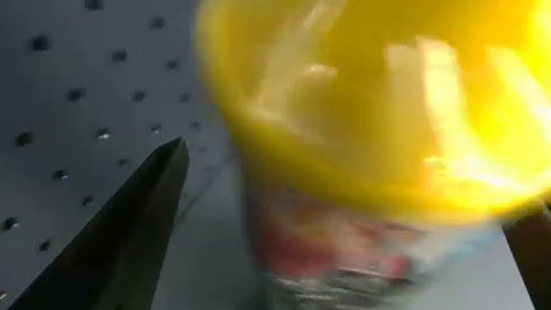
Out of the spot at pixel (80, 247) and the spot at pixel (25, 228), which is closer in?
The spot at pixel (80, 247)
From the camera's viewpoint, is the spot at pixel (455, 289) closer in than the spot at pixel (29, 193)? Reply YES or NO.
NO
Tell me if the spot at pixel (180, 1) is nearer to the camera than 10cm. Reply YES or NO.
NO
